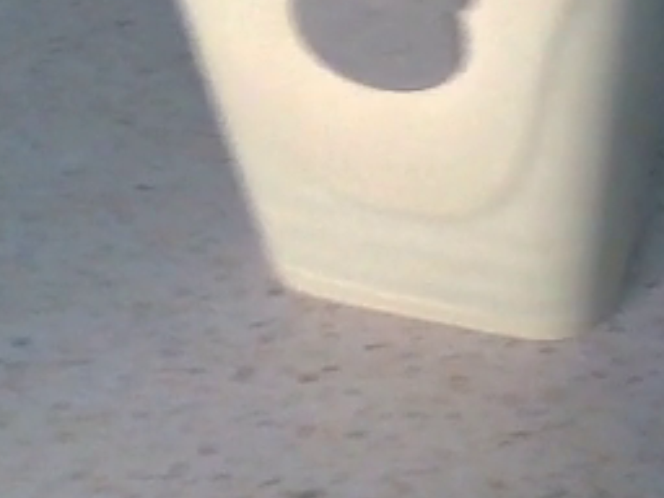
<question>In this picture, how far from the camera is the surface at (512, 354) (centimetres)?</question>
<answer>About 30.8 cm</answer>
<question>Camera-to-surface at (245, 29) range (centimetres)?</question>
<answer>About 25.1 cm</answer>
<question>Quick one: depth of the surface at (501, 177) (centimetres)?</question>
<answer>About 25.5 cm</answer>
